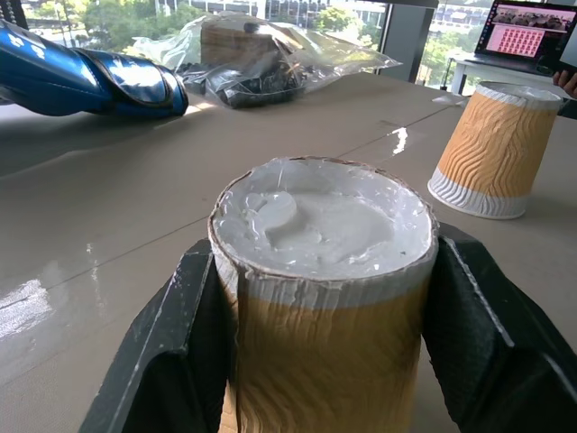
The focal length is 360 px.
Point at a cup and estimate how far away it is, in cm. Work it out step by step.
Location: (483, 176)
Endpoints: (470, 214), (514, 85)
Size in pixels = sqrt((514 - 470)**2 + (214 - 85)**2) = 136 px
Real size ~ 9.2 cm
Depth = focal length * real size / size in pixels = 360 * 9.2 / 136 = 24.4 cm
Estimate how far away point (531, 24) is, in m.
1.251
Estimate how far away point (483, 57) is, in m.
1.320
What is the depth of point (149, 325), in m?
0.064
